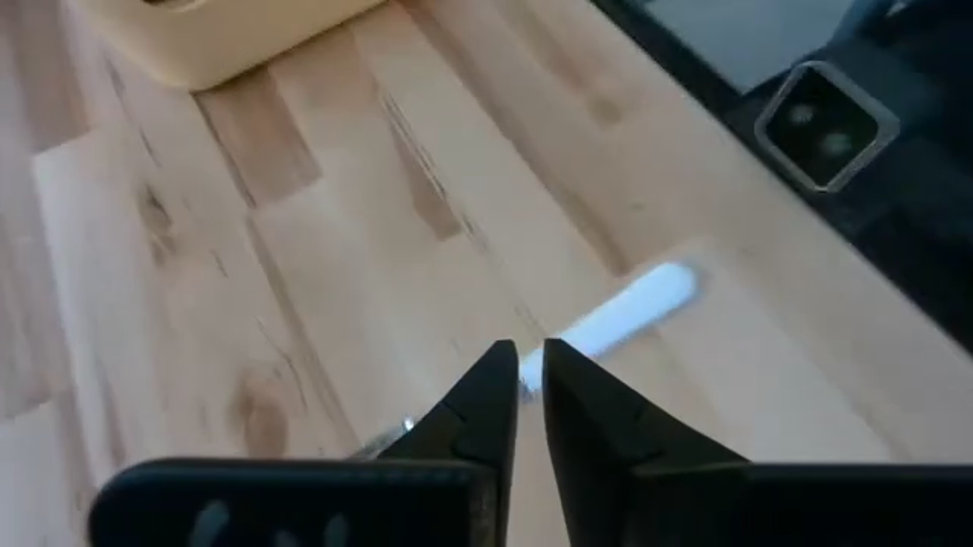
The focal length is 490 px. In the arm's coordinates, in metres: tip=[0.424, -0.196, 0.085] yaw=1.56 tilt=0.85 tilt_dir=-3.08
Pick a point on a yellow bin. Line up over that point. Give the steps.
Yellow bin: pixel (193, 40)
Going straight down, the gripper lands at: (536, 437)
Offset right in the picture ≈ -0.161 m
Offset up in the picture ≈ 0.184 m
Picture right, in the arm's axes = (cos(yaw), sin(yaw)) = (cos(1.56), sin(1.56)) = (0.011, 1.000)
Picture up, in the arm's axes = (-sin(yaw), cos(yaw)) = (-1.000, 0.011)
Move = offset right × picture right + offset up × picture up = -0.161 × (0.011, 1.000) + 0.184 × (-1.000, 0.011) = (-0.186, -0.159) m
Goal = tip + move = (0.424, -0.196) + (-0.186, -0.159) = (0.238, -0.355) m
Length of the move = √((-0.186)² + (-0.159)²) = 0.245 m
Lined up before the move (within 0.02 m)? 0.245 ≥ 0.02, so no
